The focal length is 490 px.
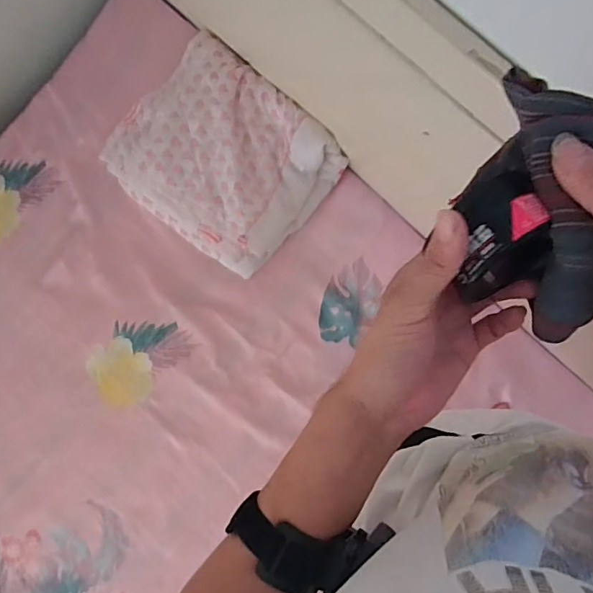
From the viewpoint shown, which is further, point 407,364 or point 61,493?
point 61,493

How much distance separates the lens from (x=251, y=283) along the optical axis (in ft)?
4.287

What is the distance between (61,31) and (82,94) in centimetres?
15.9

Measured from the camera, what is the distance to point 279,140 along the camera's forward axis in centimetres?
124.6

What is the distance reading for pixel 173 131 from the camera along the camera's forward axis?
4.123 ft

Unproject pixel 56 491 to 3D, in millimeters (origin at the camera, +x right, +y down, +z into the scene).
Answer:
(-651, 529, 1319)

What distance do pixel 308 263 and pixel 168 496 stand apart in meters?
0.728

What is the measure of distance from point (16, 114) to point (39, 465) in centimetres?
99.1

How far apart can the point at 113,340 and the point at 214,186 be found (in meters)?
0.494

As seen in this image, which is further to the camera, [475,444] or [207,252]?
[207,252]

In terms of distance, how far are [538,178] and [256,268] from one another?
3.458ft

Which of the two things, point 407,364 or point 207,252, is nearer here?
point 407,364

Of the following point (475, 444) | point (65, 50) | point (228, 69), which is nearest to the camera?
point (475, 444)

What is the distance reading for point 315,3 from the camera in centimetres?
92.7

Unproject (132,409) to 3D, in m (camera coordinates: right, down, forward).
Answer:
(-0.442, 0.307, 1.326)

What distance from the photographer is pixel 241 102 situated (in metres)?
1.256

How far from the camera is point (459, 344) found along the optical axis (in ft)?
1.050

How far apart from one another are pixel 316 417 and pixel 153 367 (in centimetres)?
110.9

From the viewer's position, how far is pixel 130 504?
4.280 ft

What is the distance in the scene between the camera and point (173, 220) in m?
1.322

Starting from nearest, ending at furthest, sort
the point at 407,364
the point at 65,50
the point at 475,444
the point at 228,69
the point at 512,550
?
the point at 512,550, the point at 407,364, the point at 475,444, the point at 228,69, the point at 65,50

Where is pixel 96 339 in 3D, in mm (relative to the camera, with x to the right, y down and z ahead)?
(-541, 119, 1342)

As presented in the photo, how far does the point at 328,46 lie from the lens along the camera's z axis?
3.231ft
